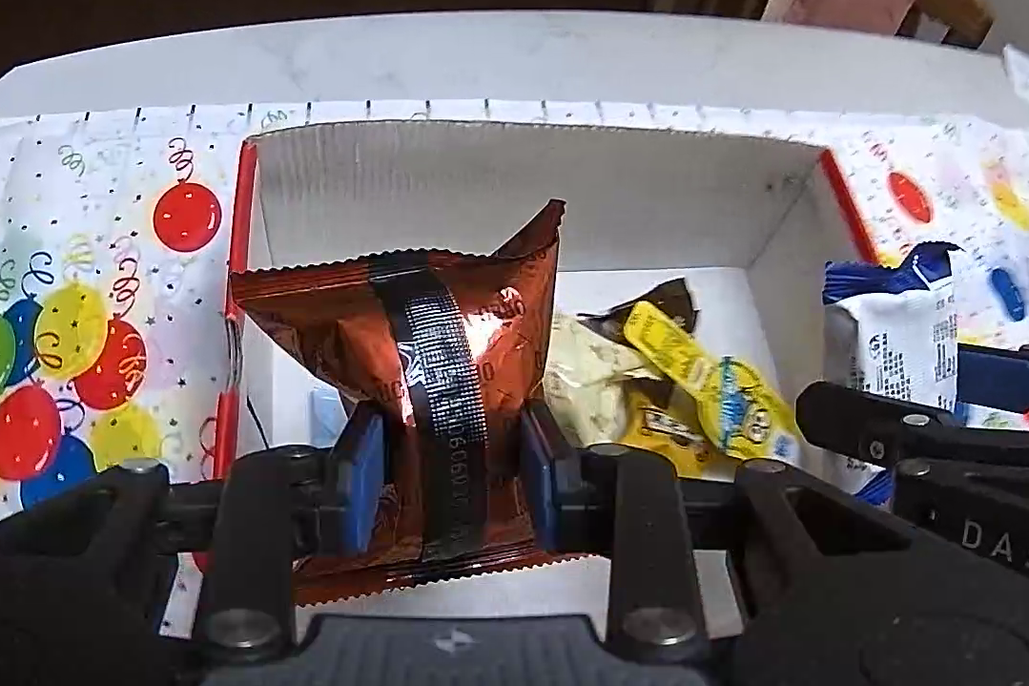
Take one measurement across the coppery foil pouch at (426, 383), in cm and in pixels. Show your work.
Physical size ≈ 7.4 cm
Endpoints: (398, 252), (467, 572)
Size in the image = √((467 - 398)² + (572 - 252)²) = 327 px
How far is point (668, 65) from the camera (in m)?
0.508
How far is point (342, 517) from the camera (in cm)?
10.1
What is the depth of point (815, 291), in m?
0.331
